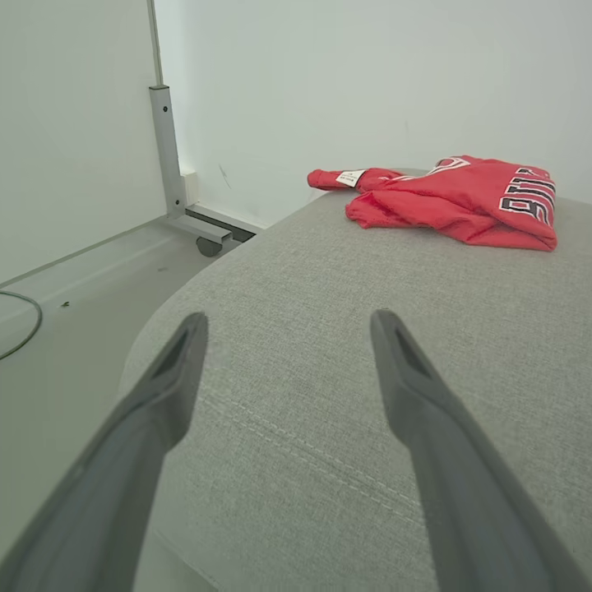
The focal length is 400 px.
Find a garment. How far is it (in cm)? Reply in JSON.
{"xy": [483, 198], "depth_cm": 36.8}
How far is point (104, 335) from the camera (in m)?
0.813
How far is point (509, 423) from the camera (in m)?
0.224
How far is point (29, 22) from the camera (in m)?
0.634
